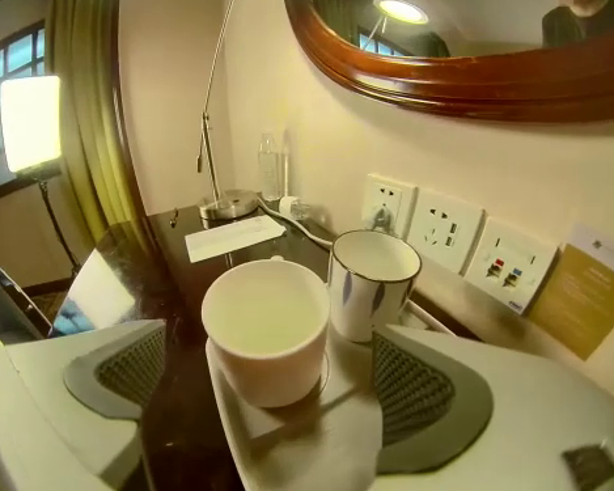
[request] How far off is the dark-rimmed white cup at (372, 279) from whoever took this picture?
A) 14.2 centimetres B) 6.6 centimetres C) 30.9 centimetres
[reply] A
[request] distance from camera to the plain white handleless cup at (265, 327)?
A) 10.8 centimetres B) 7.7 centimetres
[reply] A
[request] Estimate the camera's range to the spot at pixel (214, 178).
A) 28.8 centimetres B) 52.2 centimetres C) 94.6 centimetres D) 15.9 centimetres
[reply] B
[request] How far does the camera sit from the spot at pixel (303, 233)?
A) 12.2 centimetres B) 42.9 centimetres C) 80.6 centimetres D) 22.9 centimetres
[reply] B
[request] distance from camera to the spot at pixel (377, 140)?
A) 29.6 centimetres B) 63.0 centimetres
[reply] A
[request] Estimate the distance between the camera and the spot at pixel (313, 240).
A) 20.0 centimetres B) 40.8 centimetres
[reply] B
